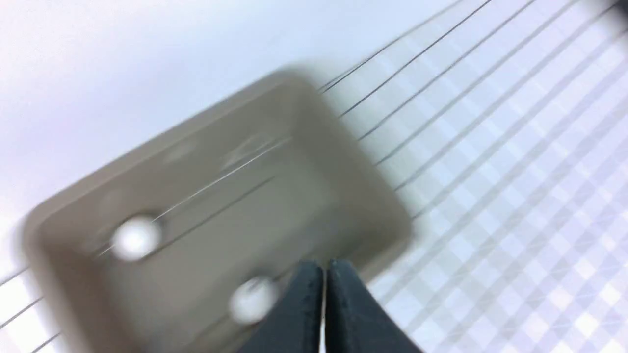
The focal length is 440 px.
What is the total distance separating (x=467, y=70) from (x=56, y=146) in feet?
1.621

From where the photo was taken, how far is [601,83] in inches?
24.34

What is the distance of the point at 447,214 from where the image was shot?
52.5 cm

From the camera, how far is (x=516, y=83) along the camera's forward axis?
598mm

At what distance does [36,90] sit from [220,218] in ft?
0.838

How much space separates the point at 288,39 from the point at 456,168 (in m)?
0.268

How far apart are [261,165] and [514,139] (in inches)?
12.77

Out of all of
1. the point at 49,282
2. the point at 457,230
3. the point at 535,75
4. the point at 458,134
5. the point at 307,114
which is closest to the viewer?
the point at 49,282

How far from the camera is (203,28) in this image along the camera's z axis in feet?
1.012

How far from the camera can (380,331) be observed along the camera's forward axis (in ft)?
0.265

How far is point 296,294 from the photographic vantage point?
94 mm

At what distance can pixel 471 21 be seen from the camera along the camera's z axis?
0.621m

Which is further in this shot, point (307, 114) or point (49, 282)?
point (307, 114)

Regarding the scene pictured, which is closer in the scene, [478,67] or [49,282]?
[49,282]

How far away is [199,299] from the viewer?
1.485 ft

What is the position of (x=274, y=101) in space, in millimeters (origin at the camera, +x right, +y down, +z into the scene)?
(-43, -83, 456)

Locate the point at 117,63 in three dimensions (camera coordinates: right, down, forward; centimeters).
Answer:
(-12.5, -7.5, 28.1)

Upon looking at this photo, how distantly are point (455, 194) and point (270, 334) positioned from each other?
0.488 metres

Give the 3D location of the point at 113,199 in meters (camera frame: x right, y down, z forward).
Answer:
(-0.183, 0.016, 0.402)

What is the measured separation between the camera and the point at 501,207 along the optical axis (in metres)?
0.537

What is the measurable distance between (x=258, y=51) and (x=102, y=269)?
271 millimetres

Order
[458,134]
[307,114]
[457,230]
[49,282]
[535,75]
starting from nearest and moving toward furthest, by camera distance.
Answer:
[49,282], [307,114], [457,230], [458,134], [535,75]

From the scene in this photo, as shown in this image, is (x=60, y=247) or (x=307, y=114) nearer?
(x=60, y=247)
